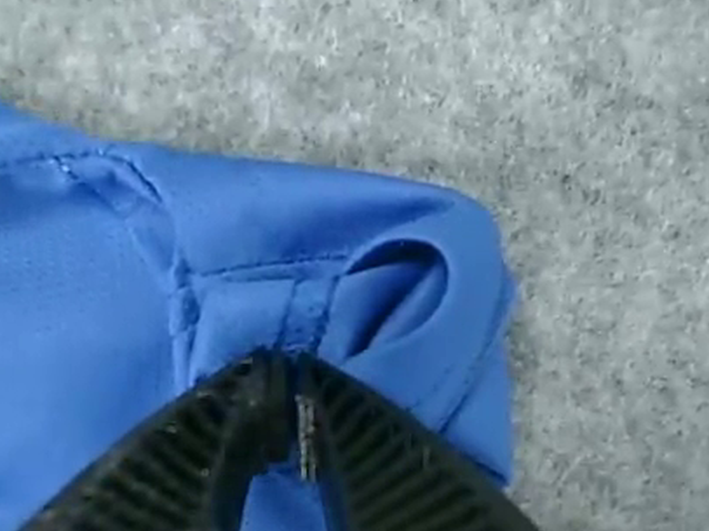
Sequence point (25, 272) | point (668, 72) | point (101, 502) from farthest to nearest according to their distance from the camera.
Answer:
point (668, 72) > point (25, 272) > point (101, 502)

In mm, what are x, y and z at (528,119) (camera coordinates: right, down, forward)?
(32, -27, 146)

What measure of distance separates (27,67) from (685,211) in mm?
122

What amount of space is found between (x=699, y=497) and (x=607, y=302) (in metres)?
0.047

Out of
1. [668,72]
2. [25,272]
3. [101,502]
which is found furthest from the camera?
[668,72]

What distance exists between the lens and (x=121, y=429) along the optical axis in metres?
0.129

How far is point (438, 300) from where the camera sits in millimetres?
132

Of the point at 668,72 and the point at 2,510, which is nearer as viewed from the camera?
the point at 2,510

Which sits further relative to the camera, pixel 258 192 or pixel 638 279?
pixel 638 279

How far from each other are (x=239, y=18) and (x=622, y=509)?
120 millimetres

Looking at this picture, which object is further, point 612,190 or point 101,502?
point 612,190

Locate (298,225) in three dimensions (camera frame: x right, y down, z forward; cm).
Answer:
(-0.9, -0.7, 13.0)

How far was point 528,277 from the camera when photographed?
0.150 metres

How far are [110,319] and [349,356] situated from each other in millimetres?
40

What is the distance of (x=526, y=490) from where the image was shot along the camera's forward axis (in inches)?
6.11

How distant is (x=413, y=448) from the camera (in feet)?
0.351

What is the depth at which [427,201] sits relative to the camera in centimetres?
13.3

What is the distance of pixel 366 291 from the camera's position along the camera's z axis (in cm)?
13.3

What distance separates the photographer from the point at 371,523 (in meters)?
0.095

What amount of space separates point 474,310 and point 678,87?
0.061m

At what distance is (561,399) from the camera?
0.154 m

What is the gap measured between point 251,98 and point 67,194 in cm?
3.5

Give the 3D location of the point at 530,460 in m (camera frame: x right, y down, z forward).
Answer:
(0.034, 0.038, 0.154)
